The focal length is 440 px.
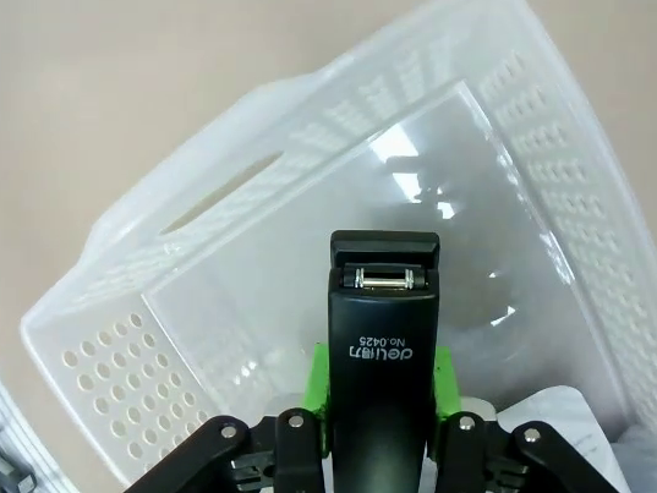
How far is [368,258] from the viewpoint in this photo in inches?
4.99

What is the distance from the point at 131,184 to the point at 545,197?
0.196m

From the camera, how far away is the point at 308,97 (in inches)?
4.37

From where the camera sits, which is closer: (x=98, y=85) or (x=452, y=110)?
(x=452, y=110)

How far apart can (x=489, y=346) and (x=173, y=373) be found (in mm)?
155

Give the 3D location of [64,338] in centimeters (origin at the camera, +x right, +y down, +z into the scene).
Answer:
(-11.4, 4.0, 16.4)

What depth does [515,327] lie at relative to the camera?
18.3 centimetres

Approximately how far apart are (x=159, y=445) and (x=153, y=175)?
0.129 metres

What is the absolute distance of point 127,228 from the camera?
12.9cm

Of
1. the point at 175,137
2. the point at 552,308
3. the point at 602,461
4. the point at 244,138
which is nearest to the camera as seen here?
the point at 244,138

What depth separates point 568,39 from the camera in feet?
0.513

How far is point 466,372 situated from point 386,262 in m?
0.096

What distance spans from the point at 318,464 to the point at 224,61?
17.3 centimetres

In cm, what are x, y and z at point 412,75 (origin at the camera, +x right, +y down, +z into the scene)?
(2.7, -5.6, 13.5)

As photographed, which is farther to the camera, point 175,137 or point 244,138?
point 175,137

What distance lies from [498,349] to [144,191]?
159mm

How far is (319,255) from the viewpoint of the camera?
195mm

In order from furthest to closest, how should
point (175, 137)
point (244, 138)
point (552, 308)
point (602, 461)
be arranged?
point (175, 137) > point (552, 308) > point (602, 461) > point (244, 138)

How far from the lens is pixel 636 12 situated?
0.145 m

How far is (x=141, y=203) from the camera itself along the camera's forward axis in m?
0.126

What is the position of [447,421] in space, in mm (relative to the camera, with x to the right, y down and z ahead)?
(31, 47, 110)

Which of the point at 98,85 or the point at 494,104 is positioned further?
the point at 98,85

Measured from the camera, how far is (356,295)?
11.7 cm
